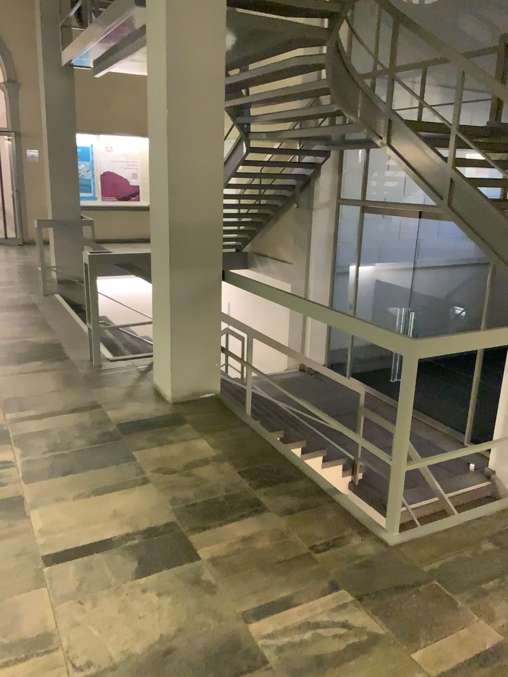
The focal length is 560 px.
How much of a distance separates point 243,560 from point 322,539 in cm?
37

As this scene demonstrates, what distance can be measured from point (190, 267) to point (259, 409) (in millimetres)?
1013

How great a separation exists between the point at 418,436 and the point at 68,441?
6.29 ft

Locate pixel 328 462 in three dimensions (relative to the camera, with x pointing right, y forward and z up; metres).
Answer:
(0.37, 2.81, -0.66)

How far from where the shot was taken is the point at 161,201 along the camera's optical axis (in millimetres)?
3461

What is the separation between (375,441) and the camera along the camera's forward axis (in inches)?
102

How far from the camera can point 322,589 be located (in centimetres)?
211

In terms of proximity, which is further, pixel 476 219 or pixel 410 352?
pixel 476 219

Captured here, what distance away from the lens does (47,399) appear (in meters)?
3.79

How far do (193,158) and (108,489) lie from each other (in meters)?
2.00

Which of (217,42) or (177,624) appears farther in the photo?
(217,42)

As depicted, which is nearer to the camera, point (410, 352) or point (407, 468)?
point (410, 352)

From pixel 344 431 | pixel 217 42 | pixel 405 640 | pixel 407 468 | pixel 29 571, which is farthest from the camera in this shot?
pixel 217 42

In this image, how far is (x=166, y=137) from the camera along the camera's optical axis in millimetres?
3363

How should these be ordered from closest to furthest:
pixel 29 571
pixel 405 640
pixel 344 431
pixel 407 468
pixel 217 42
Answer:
pixel 405 640 → pixel 29 571 → pixel 407 468 → pixel 344 431 → pixel 217 42

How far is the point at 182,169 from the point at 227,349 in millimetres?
1218

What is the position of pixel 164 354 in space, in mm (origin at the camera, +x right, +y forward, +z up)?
(-588, 3721, -154)

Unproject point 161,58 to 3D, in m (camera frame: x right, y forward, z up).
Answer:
(-0.53, 3.24, 1.57)

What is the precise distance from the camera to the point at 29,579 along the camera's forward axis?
2.12m

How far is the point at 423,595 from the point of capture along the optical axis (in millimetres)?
2104

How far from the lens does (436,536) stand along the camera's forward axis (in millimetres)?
2453

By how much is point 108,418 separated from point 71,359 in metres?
1.20

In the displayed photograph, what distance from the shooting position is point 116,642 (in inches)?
73.2
